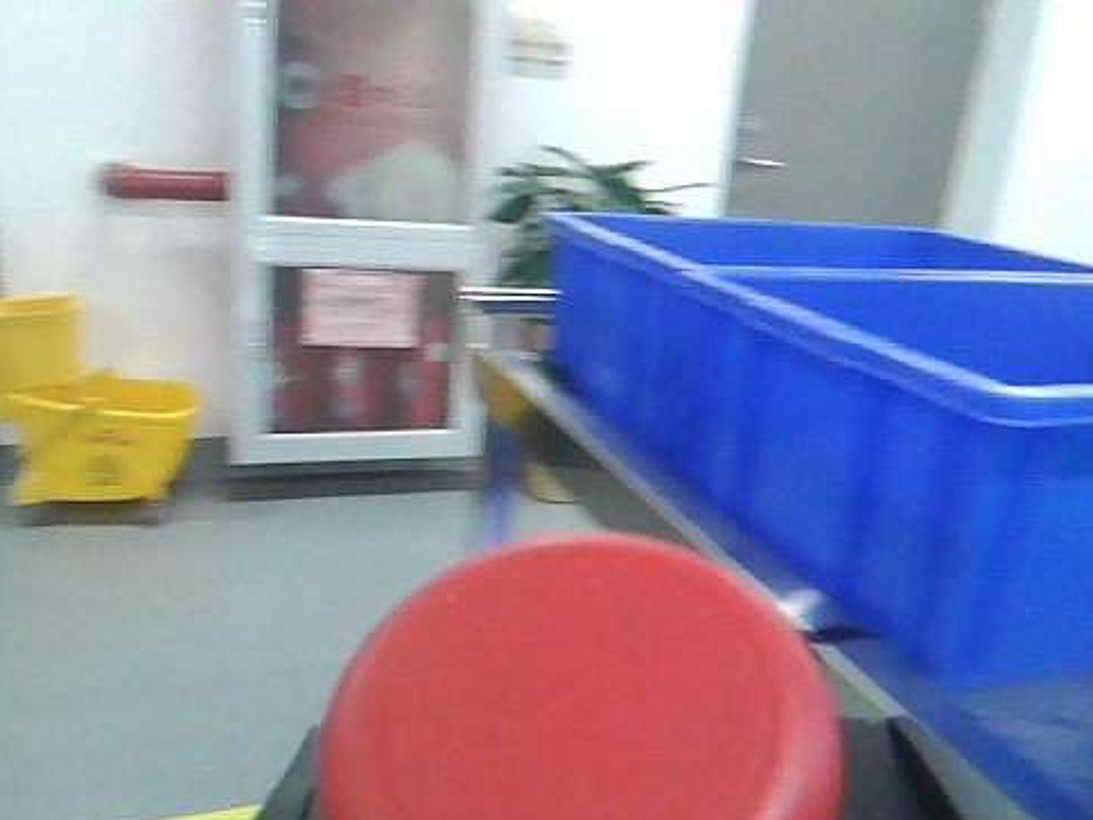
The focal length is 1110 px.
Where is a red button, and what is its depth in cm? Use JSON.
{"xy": [581, 766], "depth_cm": 8.3}
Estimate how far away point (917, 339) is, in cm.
94.0
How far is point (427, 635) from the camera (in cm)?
9.4
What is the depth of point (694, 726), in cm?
8.6
